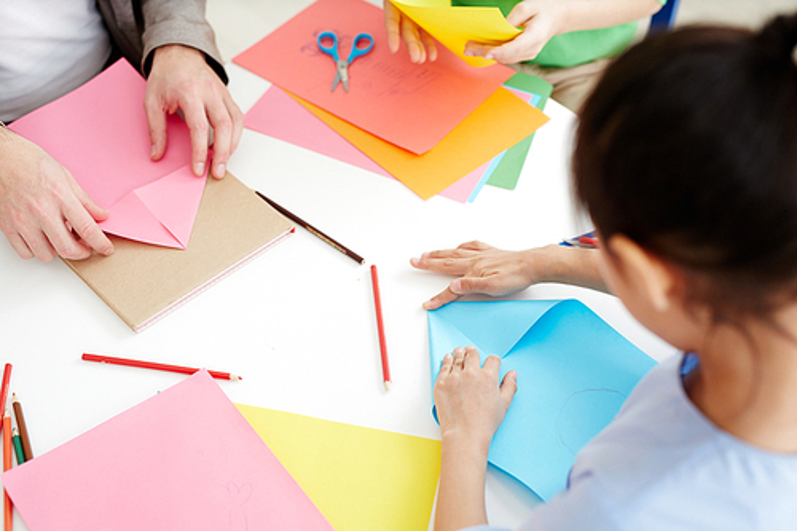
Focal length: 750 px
Q: Estimate the camera's range to the orange colored pencil at (x=153, y=365). I need it in inches.
A: 31.3 inches
Q: Would you say the cardboard notebook cover lies more than 50 inches from where the camera is? True or false?
A: false
Q: how far away is the folded pink paper at (x=121, y=157) from the camera in this shot
I need it in inches.
A: 37.7 inches
Q: Give the depth of the blue handled scissors relative to the camera. I need it in inches.
A: 43.3 inches
Q: How far is the folded blue paper at (x=547, y=378) from where the picture was taken (inches)?
A: 31.2 inches
Q: How far off is the point at (x=270, y=161) from whoever took this picture (inches)?
A: 39.3 inches
